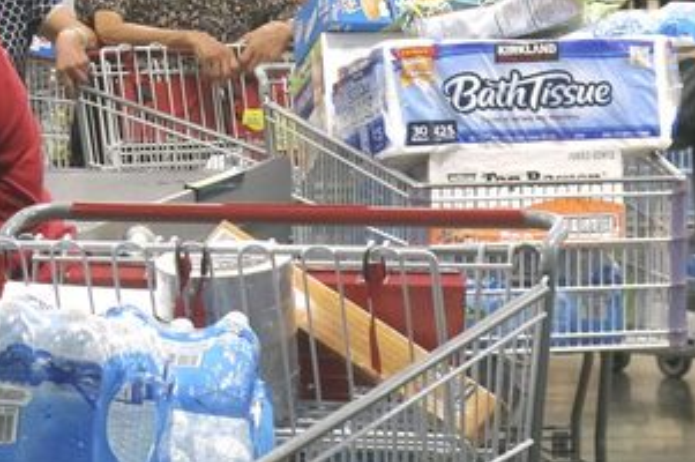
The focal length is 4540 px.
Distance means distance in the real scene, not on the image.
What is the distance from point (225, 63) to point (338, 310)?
19.2 feet

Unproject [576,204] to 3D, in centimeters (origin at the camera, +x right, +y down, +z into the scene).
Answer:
(48, -6, 949)

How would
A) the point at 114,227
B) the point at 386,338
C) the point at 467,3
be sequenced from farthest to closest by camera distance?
the point at 467,3 → the point at 114,227 → the point at 386,338

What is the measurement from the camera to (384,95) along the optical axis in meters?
9.74

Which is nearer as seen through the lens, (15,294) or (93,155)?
(15,294)

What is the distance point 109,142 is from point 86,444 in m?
7.20

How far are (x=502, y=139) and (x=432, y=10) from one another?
0.82 metres

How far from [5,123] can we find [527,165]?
3.32 m

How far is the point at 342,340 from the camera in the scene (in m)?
6.26

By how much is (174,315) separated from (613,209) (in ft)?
11.3

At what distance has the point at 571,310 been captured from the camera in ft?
30.9

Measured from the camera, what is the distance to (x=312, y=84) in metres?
10.7

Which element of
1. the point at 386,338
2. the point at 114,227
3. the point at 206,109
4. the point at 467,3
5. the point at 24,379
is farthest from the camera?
the point at 206,109

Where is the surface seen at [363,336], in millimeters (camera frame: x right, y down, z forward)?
(22, 146, 6295)

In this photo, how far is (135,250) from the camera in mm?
6086

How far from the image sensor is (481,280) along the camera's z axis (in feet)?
20.3

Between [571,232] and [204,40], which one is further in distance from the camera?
[204,40]

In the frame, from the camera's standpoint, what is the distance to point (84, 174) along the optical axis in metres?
10.6

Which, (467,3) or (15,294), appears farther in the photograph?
(467,3)

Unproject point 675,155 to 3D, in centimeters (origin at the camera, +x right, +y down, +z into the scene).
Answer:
(98, -22, 1355)

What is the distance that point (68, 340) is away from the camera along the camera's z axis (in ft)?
15.3

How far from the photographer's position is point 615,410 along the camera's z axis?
1378 cm

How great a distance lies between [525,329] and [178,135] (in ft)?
19.2
